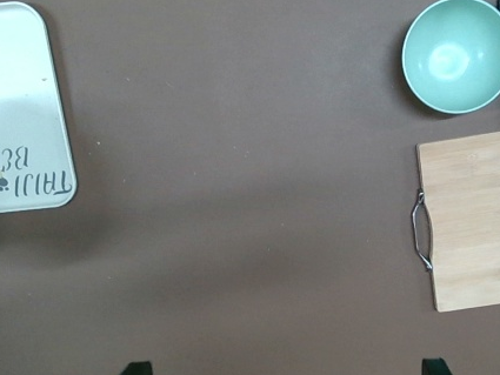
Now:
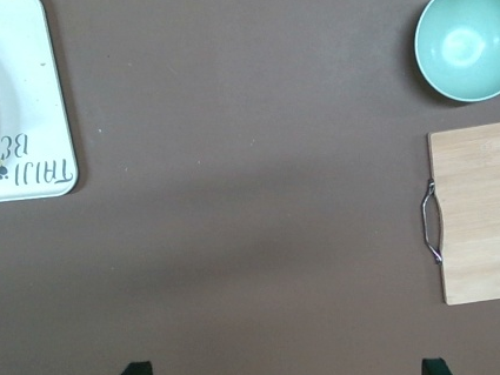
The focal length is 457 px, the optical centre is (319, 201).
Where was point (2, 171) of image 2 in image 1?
[3, 182]
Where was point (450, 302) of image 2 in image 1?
[440, 309]
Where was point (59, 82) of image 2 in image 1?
[59, 97]
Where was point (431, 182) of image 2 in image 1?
[420, 192]
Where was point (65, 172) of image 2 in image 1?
[64, 183]
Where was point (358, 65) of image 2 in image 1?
[348, 79]
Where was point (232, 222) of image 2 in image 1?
[227, 232]
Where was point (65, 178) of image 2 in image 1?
[64, 189]
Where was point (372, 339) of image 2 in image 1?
[365, 346]
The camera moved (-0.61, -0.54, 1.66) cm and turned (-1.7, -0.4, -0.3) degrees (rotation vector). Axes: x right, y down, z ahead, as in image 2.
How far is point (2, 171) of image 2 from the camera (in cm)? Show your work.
In image 1: (3, 182)
Lens distortion: small
With the camera's turn undone = (3, 182) rotated by (1.7, 0.4, 0.3) degrees = (7, 167)
Disparity in x = 7 - 2 = 5 px, too small to triangulate
Depth by eye ≈ 60.3 cm
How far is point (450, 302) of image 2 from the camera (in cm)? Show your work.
In image 1: (440, 309)
Lens distortion: small
With the camera's turn undone = (440, 309) rotated by (1.7, 0.4, 0.3) degrees = (442, 296)
Disparity in x = 442 - 450 = -8 px, too small to triangulate
Depth by eye ≈ 62.1 cm
